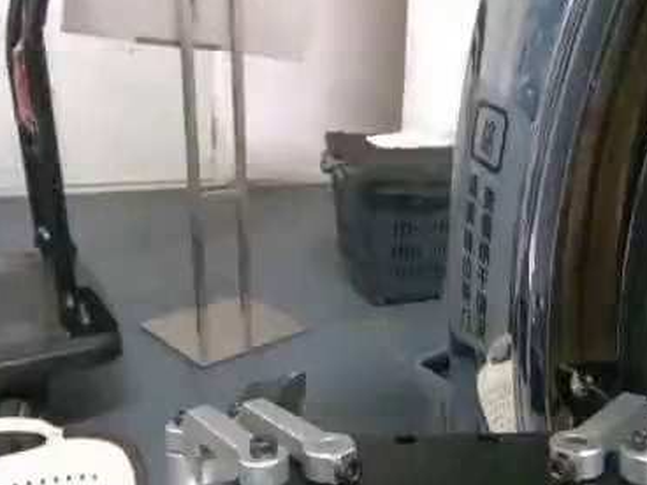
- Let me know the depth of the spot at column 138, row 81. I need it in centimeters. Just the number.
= 277.5
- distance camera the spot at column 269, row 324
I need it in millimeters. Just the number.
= 1451
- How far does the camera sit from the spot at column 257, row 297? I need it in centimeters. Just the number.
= 161.8
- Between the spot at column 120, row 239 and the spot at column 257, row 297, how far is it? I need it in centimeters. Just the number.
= 76.2
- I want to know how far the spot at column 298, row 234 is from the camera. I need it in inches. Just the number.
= 87.1
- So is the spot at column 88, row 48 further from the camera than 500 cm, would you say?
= no
